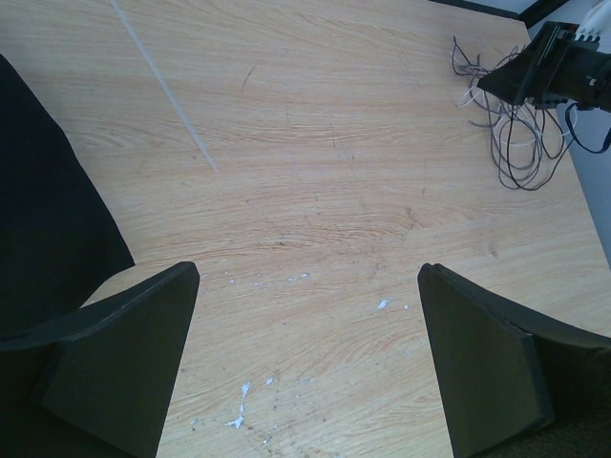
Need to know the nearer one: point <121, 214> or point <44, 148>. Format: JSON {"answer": "point <44, 148>"}
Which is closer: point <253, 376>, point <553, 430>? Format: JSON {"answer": "point <553, 430>"}
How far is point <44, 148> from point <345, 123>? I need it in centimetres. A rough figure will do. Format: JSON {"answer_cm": 33}
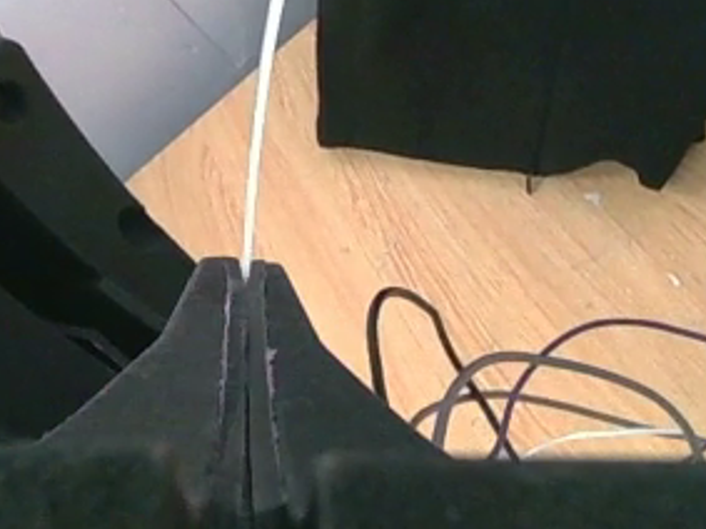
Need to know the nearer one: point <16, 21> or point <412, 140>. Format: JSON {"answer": "point <412, 140>"}
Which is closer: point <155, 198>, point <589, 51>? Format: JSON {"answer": "point <589, 51>"}
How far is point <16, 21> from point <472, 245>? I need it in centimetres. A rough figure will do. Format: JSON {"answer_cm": 40}
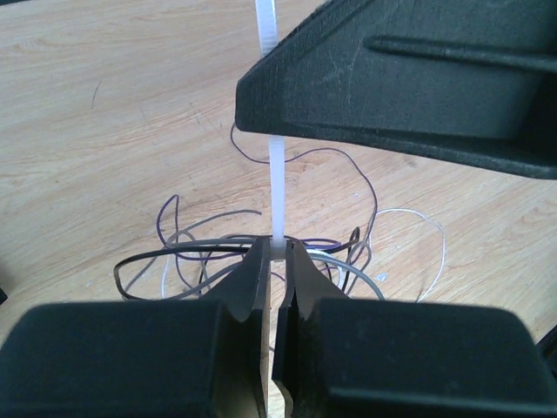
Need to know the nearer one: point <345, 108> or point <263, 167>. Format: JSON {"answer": "point <345, 108>"}
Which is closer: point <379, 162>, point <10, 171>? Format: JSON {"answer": "point <10, 171>"}
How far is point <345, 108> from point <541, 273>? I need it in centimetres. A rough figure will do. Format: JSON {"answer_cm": 51}
